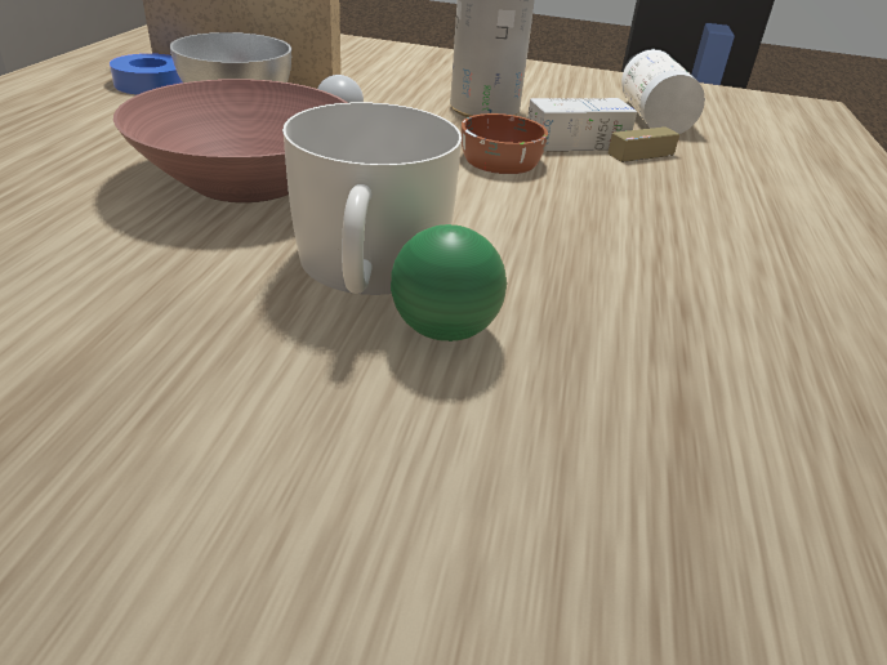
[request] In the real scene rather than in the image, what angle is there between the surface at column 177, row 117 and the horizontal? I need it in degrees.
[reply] 51 deg
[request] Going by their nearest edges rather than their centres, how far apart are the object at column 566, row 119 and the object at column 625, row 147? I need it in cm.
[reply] 0.4 cm
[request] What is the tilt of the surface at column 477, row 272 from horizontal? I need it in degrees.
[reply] 50 deg
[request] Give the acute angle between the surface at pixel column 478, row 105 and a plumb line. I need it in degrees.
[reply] 0 deg
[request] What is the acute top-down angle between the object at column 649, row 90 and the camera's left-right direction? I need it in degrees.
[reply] 88 deg
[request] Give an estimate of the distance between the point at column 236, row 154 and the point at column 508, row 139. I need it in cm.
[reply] 21.6 cm
